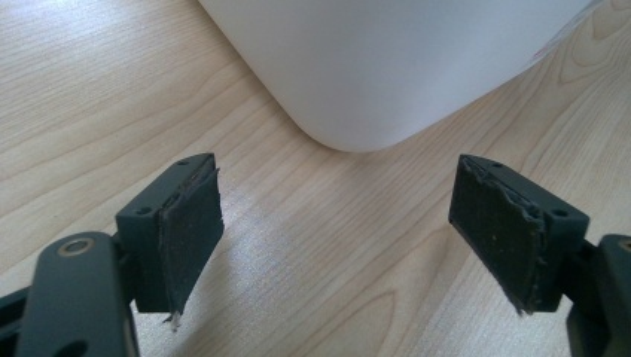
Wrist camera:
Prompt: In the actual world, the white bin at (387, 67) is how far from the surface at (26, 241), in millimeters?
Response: 134

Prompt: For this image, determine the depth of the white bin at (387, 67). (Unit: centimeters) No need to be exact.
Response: 10

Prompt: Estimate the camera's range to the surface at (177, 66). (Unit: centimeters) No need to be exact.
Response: 16

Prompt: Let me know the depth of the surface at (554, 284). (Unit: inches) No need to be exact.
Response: 3

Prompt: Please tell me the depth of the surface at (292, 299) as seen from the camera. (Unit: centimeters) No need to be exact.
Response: 12

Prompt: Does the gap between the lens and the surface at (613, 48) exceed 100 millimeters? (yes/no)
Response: yes

